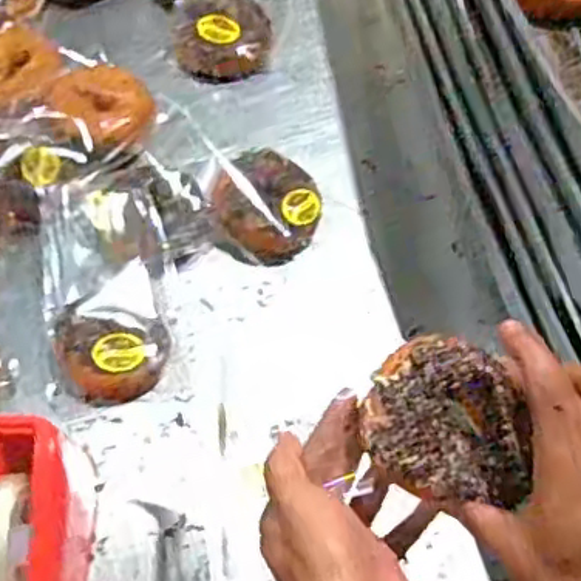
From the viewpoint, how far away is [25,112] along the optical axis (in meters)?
0.81

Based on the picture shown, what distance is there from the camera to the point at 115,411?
71.3 centimetres

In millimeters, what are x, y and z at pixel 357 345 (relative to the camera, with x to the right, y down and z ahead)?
(58, 47, 741)

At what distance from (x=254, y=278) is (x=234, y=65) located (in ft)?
0.79

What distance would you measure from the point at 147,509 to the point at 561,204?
0.39m

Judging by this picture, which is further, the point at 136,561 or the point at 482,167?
the point at 482,167

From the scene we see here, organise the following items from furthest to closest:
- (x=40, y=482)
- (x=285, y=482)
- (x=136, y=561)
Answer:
(x=136, y=561) > (x=40, y=482) > (x=285, y=482)

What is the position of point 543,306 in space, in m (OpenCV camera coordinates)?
(0.192, 0.012, 0.655)

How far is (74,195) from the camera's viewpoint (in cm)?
76.7

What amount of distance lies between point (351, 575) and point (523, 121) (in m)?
0.38

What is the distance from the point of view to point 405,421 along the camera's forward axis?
1.483 ft

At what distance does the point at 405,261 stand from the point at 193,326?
21.9 centimetres

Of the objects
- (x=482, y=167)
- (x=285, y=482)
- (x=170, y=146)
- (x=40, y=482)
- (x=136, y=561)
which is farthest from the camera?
(x=170, y=146)

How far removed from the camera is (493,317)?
0.77 m

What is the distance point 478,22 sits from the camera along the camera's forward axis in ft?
2.30

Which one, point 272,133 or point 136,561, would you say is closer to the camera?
point 136,561

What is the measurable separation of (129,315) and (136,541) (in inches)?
7.52

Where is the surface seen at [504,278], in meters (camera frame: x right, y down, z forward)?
(0.178, -0.009, 0.722)

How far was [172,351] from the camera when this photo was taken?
738 mm

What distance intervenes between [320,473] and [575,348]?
0.771 feet

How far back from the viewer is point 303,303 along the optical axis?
29.87 inches

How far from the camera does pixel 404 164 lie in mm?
870
